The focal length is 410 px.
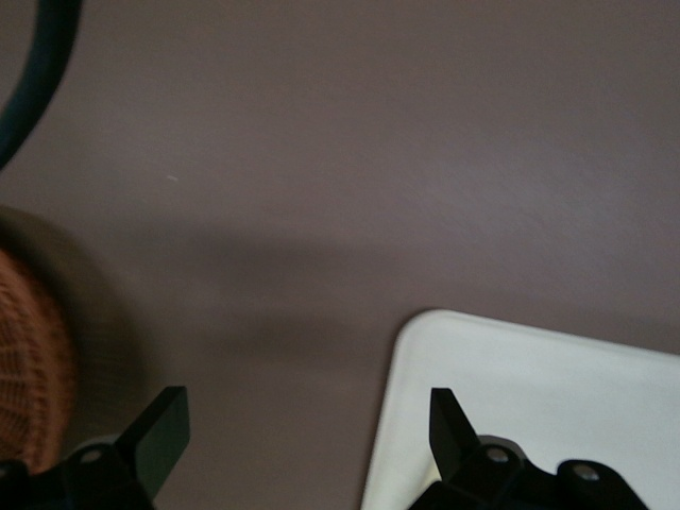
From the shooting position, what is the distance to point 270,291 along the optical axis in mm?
321

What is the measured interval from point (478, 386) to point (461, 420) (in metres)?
0.208

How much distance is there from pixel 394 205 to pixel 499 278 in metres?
0.095

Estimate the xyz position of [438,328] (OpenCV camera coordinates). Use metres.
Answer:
(0.072, 0.051, 0.310)

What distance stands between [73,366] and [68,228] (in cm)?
11.0

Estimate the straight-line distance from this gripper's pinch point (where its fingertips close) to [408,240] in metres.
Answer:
0.171

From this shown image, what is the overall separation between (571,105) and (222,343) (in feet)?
1.033

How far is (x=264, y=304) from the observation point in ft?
1.058

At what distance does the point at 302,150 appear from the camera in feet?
1.012

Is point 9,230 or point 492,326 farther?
point 9,230

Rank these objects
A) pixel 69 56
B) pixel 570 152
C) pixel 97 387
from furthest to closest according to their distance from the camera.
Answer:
pixel 97 387 → pixel 69 56 → pixel 570 152

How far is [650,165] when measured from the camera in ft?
0.952

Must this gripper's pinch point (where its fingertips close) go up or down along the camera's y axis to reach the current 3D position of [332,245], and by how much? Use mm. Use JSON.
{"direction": "up", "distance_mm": 63}

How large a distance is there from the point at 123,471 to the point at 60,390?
23.7 cm

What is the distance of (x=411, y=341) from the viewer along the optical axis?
1.025 feet

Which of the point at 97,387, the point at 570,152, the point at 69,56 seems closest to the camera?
the point at 570,152

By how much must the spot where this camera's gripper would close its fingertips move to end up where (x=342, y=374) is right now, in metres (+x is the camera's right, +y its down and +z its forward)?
(0.012, 0.037, 0.160)

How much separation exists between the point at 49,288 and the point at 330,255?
0.233 m

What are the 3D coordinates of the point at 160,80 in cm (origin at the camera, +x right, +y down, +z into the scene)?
(-13.8, -13.7, 31.1)

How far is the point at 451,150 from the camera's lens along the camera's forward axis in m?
0.300

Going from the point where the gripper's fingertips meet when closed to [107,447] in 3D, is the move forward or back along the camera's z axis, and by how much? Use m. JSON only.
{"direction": "back", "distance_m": 0.054}

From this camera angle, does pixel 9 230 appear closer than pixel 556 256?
No

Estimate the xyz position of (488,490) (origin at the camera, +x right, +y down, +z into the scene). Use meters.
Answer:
(0.032, 0.050, 0.090)

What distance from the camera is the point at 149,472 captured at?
4.65 inches

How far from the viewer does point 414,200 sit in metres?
0.305

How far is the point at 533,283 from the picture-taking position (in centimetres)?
30.4

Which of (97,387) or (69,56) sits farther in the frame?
(97,387)
